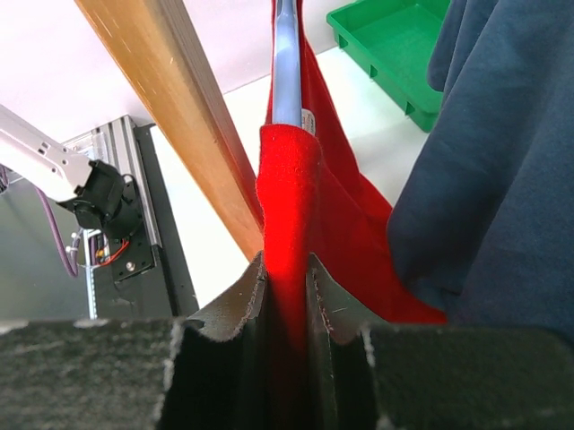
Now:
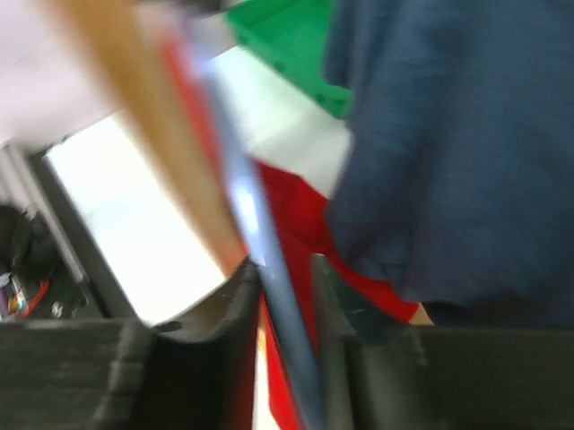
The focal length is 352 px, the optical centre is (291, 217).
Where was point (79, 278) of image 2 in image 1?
[153, 241]
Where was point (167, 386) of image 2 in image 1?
on the gripper
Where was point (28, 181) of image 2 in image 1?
[131, 151]
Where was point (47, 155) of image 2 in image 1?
[150, 130]
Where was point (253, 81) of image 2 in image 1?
[345, 84]
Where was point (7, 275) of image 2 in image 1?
[100, 228]
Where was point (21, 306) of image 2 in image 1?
[105, 258]
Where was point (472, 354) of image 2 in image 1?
on the gripper
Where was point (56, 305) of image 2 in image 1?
[130, 263]
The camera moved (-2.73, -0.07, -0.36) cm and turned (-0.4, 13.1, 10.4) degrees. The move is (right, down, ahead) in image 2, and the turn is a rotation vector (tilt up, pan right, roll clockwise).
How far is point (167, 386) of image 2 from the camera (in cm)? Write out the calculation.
In image 1: it moves with the camera, so can't triangulate
Depth ~ 4.5 cm
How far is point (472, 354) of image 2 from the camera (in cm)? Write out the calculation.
In image 1: it moves with the camera, so can't triangulate
Depth ~ 3.2 cm
